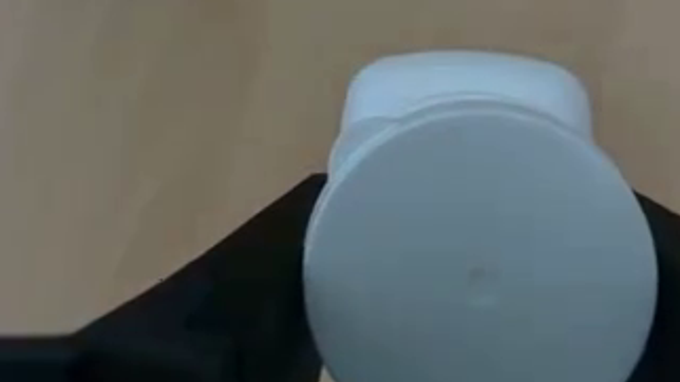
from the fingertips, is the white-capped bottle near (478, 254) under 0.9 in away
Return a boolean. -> False
